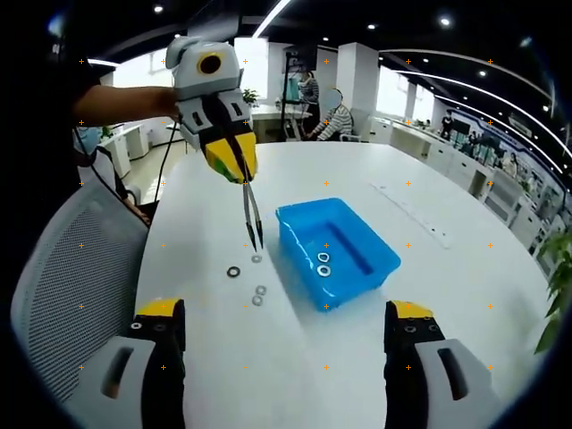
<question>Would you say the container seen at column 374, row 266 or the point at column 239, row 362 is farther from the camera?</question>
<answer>That's the container seen at column 374, row 266.</answer>
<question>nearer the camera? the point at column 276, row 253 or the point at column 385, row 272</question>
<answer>The point at column 385, row 272, it seems.</answer>
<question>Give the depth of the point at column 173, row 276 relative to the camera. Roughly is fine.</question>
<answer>It's 23 cm away.</answer>
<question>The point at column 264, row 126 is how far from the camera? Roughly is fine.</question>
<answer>Close to 273 cm.</answer>
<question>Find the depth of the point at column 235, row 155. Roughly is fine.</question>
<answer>Looks like 17 cm.</answer>
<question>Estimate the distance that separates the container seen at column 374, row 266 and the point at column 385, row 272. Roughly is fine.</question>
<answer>About 6 cm apart.</answer>
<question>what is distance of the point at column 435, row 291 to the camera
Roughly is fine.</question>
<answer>That's 22 cm.</answer>
